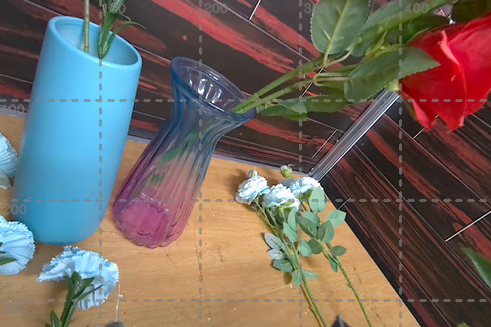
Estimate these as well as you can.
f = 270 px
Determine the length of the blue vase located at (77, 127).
roughly 22 centimetres

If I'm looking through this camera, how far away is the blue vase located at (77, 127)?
roughly 22 centimetres

